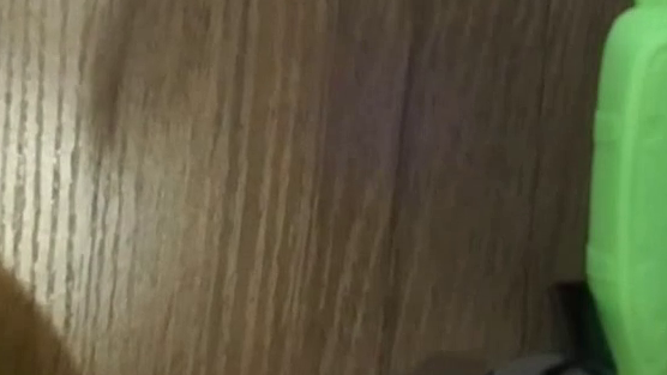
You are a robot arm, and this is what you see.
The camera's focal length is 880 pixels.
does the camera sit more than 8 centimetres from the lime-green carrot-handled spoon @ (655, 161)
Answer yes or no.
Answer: Yes.
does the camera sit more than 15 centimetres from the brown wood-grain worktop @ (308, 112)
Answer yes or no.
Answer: Yes.
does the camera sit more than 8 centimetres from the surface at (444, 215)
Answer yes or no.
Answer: Yes.
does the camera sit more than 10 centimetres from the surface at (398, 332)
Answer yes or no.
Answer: Yes.
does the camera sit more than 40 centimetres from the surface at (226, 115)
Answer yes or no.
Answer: No.
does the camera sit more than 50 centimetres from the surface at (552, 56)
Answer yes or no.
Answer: No.
